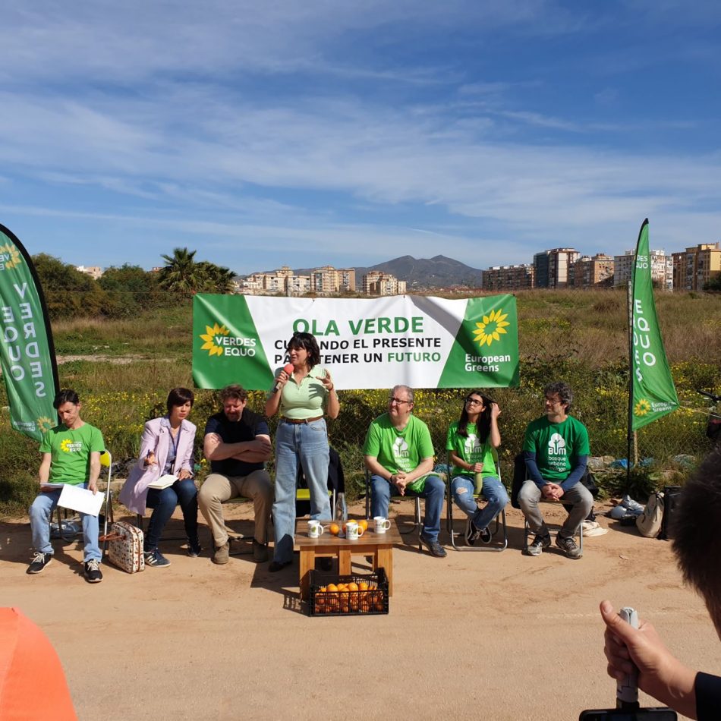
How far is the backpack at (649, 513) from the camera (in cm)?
620.3
